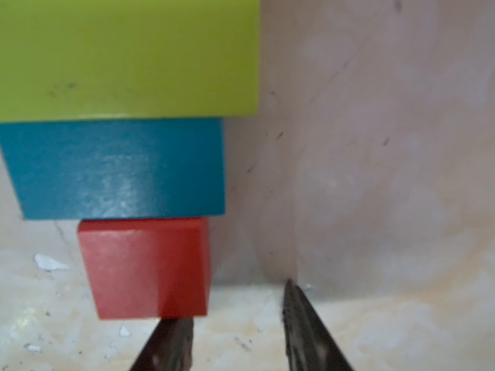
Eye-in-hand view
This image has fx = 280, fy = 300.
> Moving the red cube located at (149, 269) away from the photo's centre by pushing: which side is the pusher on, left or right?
right
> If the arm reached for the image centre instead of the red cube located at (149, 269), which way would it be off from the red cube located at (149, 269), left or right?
right
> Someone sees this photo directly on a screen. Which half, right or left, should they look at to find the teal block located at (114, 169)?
left
